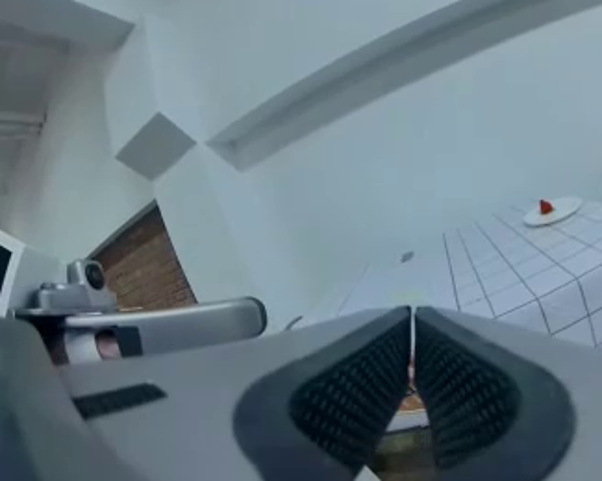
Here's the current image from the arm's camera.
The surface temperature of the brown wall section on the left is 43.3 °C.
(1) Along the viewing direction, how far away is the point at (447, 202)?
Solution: Approximately 88.9 centimeters.
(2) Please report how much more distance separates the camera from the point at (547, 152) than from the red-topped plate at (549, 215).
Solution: Just about 18.6 centimeters.
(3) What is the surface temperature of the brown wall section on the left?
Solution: 43.3 °C
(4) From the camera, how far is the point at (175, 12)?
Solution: I'd say 111.5 centimeters.
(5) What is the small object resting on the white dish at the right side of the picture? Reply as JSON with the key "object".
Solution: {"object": "a small red item, possibly a strawberry"}
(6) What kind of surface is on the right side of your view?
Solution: A white tiled counter
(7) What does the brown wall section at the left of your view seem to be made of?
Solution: Brick
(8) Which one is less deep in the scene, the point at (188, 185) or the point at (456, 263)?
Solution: The point at (456, 263), by the look of it.
